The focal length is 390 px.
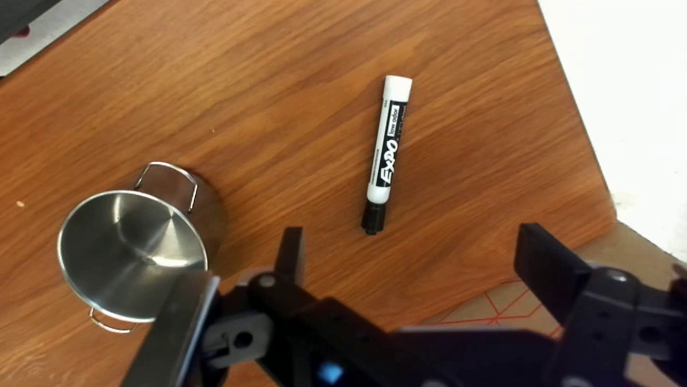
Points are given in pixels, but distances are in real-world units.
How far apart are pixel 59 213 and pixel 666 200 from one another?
19.26 inches

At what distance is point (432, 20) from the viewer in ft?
0.884

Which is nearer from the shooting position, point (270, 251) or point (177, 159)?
point (177, 159)

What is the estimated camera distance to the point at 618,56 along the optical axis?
11.03 inches

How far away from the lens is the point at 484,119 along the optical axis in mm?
294

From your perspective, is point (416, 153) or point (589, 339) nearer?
point (589, 339)

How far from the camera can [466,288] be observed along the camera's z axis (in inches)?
13.66

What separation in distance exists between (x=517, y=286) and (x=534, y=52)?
0.190 meters

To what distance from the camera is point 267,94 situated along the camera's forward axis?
11.23 inches

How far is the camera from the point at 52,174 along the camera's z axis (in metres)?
0.303

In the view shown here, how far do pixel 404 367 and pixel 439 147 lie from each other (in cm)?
24.6

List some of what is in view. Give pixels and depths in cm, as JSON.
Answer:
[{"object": "bowl", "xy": [107, 237], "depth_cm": 30.5}, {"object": "table", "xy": [269, 107], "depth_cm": 28.8}, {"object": "marker", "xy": [388, 142], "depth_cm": 28.6}]

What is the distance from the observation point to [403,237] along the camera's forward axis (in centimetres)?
32.8

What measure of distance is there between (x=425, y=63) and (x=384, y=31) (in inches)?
1.43

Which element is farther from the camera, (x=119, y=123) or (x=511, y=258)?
(x=511, y=258)

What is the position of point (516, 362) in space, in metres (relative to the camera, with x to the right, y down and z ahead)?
(0.036, 0.035, 0.082)

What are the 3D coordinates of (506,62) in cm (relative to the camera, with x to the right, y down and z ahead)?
(11.6, -9.4, 27.9)

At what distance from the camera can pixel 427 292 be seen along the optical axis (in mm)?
347
